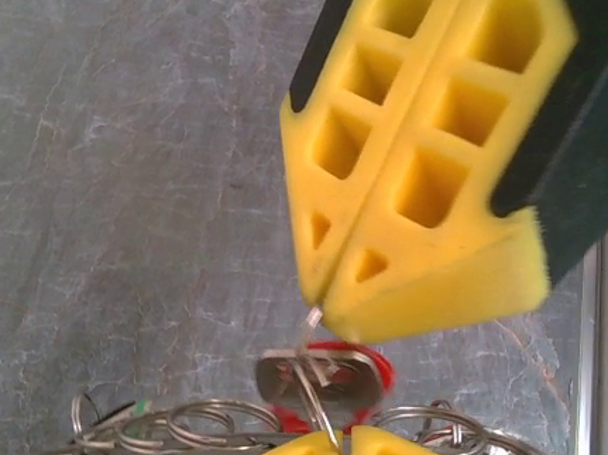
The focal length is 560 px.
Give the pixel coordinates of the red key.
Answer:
[326, 378]

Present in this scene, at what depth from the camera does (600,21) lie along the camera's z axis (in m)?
0.07

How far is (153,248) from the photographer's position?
0.32 metres

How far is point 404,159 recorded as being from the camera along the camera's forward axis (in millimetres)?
86

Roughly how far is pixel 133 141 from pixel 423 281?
32.3cm

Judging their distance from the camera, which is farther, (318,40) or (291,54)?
(291,54)

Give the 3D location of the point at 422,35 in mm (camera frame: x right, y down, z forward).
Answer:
(19, -30, 87)

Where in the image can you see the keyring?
[213,423]

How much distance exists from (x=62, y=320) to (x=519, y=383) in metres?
0.25

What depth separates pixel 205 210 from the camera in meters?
0.34

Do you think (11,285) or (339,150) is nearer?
(339,150)

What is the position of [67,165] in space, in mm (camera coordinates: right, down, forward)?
(-145, -38, 352)

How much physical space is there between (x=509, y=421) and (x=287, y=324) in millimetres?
131

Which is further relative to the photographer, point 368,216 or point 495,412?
point 495,412

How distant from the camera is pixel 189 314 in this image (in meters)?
0.30

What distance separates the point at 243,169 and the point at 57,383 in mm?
170

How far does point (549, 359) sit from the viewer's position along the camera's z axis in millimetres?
310

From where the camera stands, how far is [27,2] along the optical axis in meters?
0.45

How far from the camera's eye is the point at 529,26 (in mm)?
80
